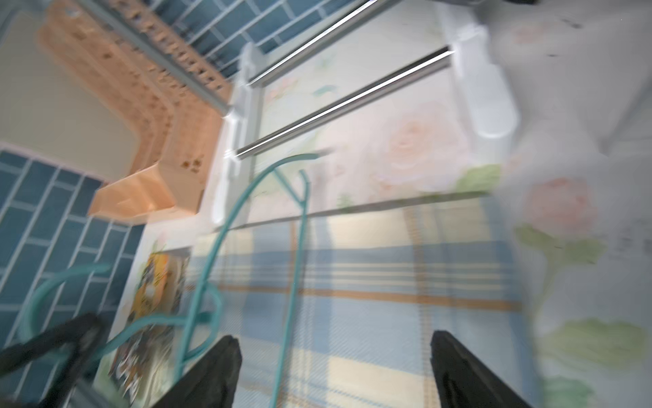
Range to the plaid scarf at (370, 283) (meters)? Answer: ~0.228 meters
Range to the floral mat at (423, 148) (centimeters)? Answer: ~26.9 centimeters
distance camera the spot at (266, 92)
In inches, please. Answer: ~19.7 inches
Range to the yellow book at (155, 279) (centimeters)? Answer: ~44.9 centimeters
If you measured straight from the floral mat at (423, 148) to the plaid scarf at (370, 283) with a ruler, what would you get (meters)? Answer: ~0.157 meters
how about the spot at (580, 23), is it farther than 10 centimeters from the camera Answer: yes
